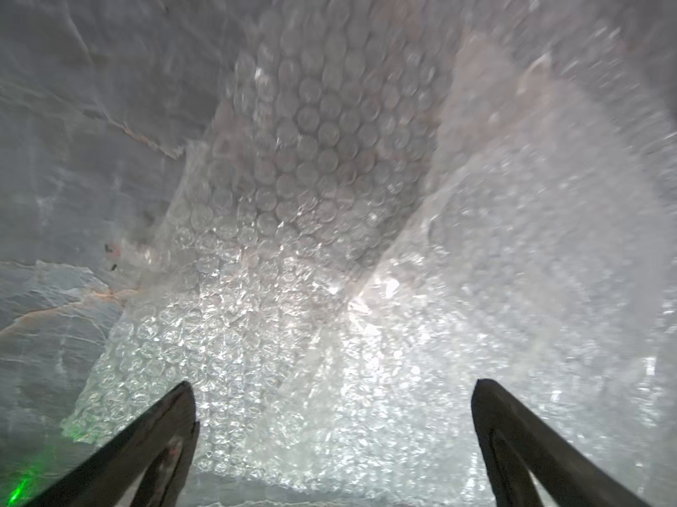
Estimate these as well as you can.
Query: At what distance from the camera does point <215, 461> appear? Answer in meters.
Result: 0.161 meters.
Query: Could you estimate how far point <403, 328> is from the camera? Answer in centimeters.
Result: 16.9 centimeters.
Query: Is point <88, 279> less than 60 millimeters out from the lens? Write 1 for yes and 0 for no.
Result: 0
